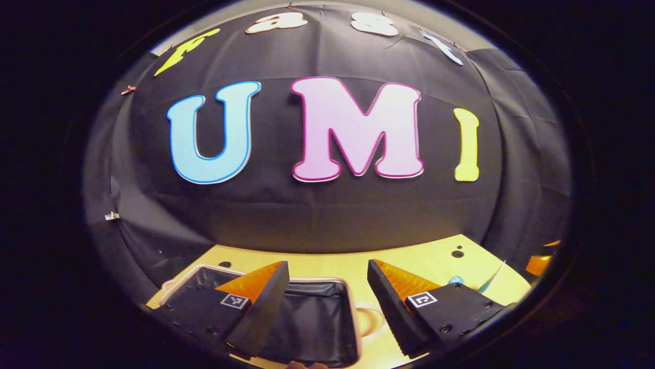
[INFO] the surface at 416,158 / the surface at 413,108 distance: 6.5 in
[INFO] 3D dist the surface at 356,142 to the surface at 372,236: 13.0 in
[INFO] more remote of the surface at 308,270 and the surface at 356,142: The surface at 308,270
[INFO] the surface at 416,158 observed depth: 16.6 in
